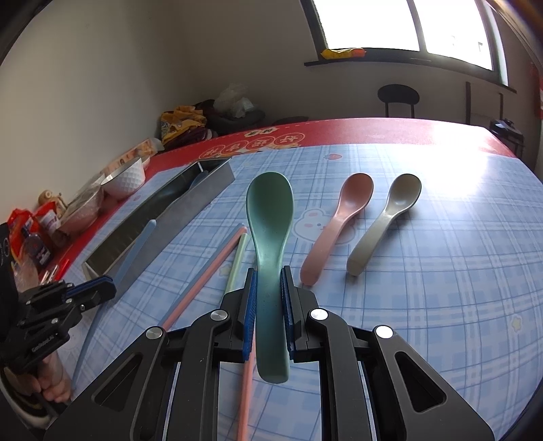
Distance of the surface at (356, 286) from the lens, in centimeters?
15.0
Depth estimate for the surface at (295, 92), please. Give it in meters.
1.063
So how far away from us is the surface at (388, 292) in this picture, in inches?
5.3
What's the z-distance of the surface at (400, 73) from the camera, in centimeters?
76.3
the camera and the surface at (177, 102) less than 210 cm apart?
yes
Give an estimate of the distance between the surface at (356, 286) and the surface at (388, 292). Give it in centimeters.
2.7
